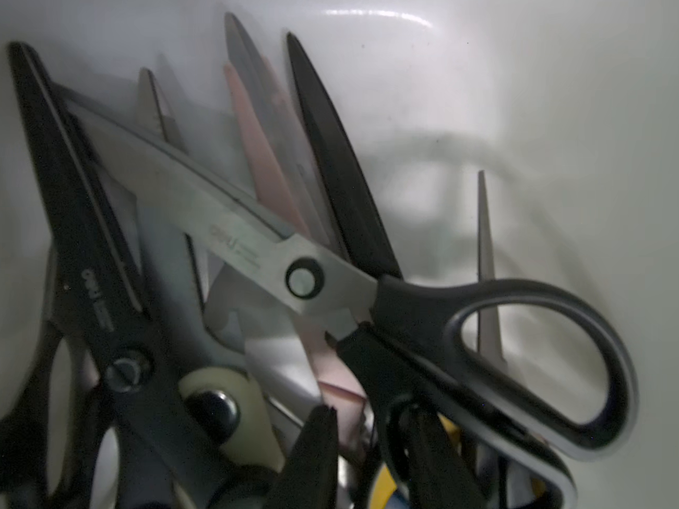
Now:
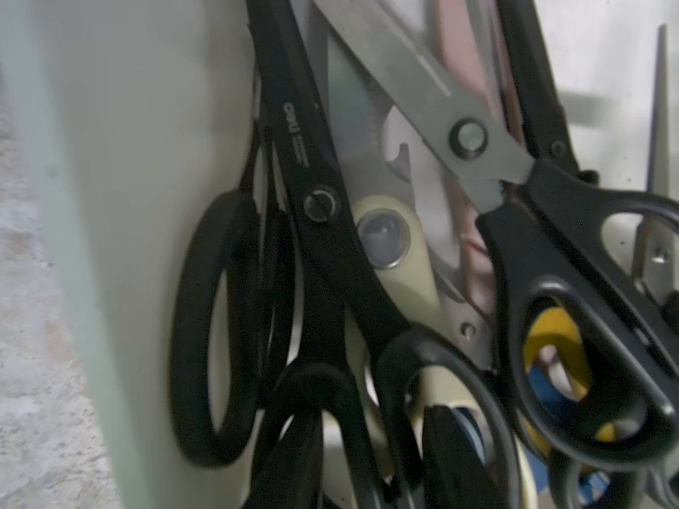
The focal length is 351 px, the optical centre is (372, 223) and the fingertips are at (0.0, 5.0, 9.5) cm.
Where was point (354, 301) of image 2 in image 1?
[177, 465]
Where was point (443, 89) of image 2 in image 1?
[271, 235]
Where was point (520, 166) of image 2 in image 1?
[365, 289]
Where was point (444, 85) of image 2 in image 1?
[272, 231]
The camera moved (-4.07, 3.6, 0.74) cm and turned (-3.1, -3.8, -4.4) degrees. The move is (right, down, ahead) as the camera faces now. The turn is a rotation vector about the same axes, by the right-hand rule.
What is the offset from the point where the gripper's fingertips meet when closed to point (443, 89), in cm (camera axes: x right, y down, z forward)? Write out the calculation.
Match in image 1: (271, 235)
Lens distortion: small
Without the rotation = (271, 235) rotated by (3.1, 3.8, 4.4) degrees = (296, 209)
Shift in x = 296 - 443 = -147 px
Pixels from centre = 296 - 372 = -76 px
Depth = (focal length × move right - pixels from centre × move ahead) / shift = (351 × (-4.07) - (-76) × 0.74) / (-147) = (-1428.57 - (-56.24)) / (-147) = -1372.33 / (-147) = 9.3 cm
Right of the camera ≈ 1.9 cm
Down from the camera ≈ -3.3 cm
Offset = (right, down, depth) - fingertips = (1.9, -3.3, 9.3) - (0.0, 5.0, 9.5) = (1.9, -8.3, -0.2) cm
Would the fingertips close on that exact spot? no
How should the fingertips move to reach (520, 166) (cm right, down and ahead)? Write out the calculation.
Match in image 1: (365, 289)
Lens distortion: small
Without the rotation = (365, 289) rotated by (3.1, 3.8, 4.4) degrees = (384, 270)
Shift in x = 384 - 520 = -136 px
Pixels from centre = 384 - 372 = 12 px
Depth = (focal length × move right - pixels from centre × move ahead) / shift = (351 × (-4.07) - 12 × 0.74) / (-136) = (-1428.57 - 8.88) / (-136) = -1437.45 / (-136) = 10.6 cm
Right of the camera = (x - centre x) × depth / focal length = (520 - 372) × 10.6 / 351 = 4.5 cm
Down from the camera = (y - centre y) × depth / focal length = (166 - 223) × 10.6 / 351 = -1.7 cm
Offset = (right, down, depth) - fingertips = (4.5, -1.7, 10.6) - (0.0, 5.0, 9.5) = (4.5, -6.7, 1.1) cm
Would the fingertips close on that exact spot? no
